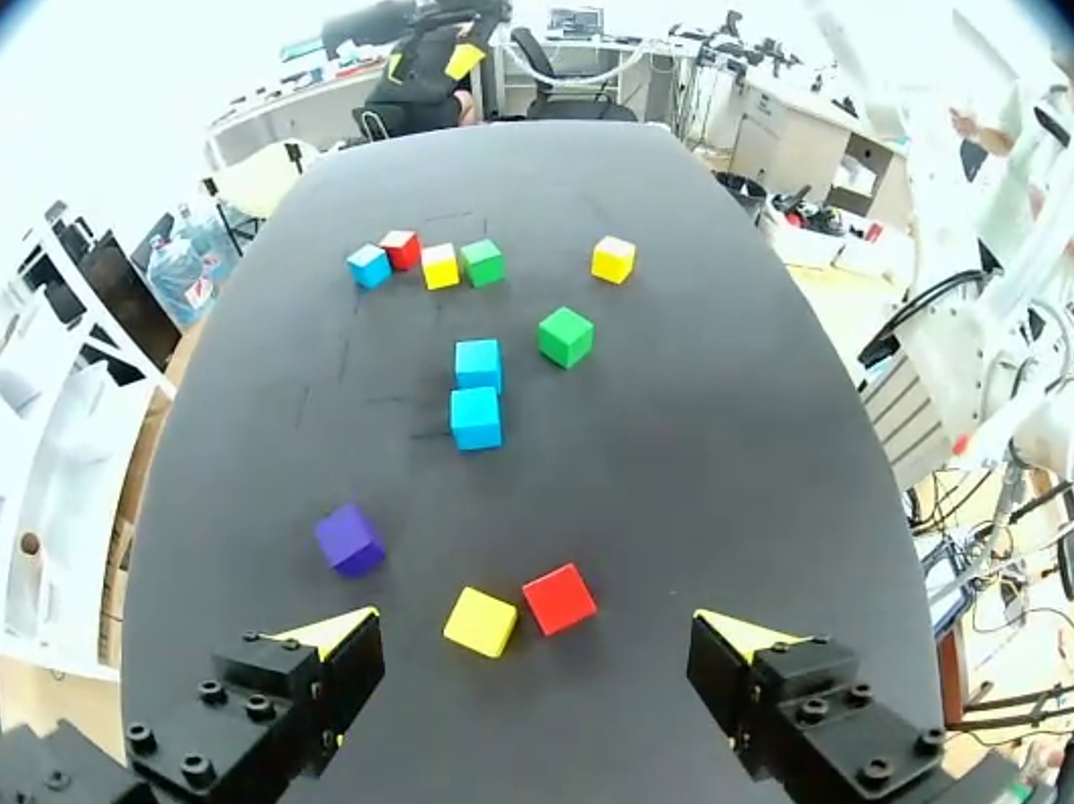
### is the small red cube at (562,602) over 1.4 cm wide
Yes.

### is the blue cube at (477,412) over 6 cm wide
No.

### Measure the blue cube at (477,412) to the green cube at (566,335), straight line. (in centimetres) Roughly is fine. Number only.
9

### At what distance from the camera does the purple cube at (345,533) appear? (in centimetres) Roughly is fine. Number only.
24

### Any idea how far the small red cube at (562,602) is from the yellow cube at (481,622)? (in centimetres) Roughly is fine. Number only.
4

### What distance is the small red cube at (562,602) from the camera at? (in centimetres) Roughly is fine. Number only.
22

